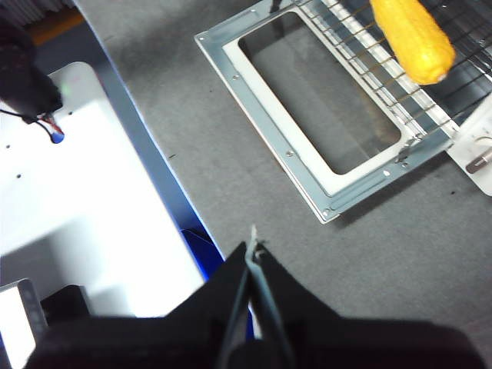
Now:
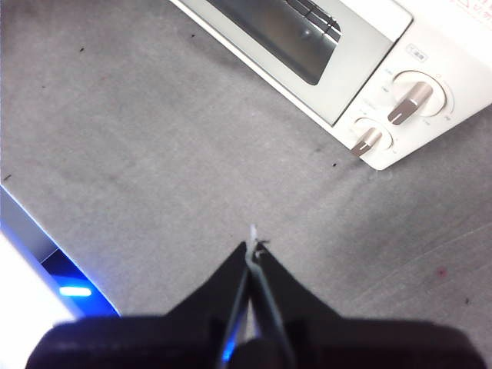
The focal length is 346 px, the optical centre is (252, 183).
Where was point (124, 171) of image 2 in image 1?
[260, 166]
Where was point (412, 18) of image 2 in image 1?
out of view
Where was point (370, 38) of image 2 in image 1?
out of view
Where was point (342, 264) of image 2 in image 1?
[448, 290]
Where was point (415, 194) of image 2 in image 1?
out of view
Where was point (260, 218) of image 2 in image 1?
[371, 229]
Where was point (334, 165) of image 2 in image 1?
[453, 193]
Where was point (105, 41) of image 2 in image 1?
[263, 62]
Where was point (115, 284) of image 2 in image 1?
hidden
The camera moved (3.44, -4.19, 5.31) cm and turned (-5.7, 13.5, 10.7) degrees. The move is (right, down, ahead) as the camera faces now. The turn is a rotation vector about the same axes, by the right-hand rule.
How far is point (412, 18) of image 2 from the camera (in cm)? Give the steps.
Same point in image 1: out of view, so can't triangulate
Estimated depth ≈ 18.8 cm
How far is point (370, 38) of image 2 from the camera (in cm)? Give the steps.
Same point in image 1: out of view, so can't triangulate
Estimated depth ≈ 21.7 cm
